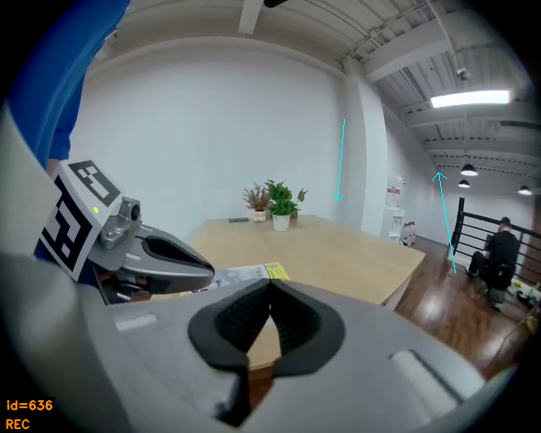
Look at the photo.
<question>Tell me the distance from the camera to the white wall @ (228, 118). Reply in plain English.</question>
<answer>The white wall @ (228, 118) is at a depth of 0.900 meters.</answer>
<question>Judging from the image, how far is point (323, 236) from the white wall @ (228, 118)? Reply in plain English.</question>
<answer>The Euclidean distance from point (323, 236) to the white wall @ (228, 118) measures 1.165 meters.</answer>
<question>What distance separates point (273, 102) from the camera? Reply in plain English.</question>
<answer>Measured from the camera, point (273, 102) is 0.975 meters away.</answer>
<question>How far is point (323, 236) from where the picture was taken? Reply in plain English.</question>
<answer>The depth at point (323, 236) is 0.663 meters.</answer>
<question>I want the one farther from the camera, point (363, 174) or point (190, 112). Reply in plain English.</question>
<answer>Comparing how far point (363, 174) and point (190, 112) are from the camera, the farther is point (363, 174).</answer>
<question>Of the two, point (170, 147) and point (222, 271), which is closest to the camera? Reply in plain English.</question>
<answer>Looking at point (170, 147) and point (222, 271), what sits nearer the lens is point (222, 271).</answer>
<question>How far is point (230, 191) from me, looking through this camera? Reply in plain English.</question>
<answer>The camera's distance to point (230, 191) comes out to 1.031 meters.</answer>
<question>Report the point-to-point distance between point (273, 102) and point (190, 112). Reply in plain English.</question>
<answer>A string stretched from point (273, 102) to point (190, 112) would measure 0.752 meters.</answer>
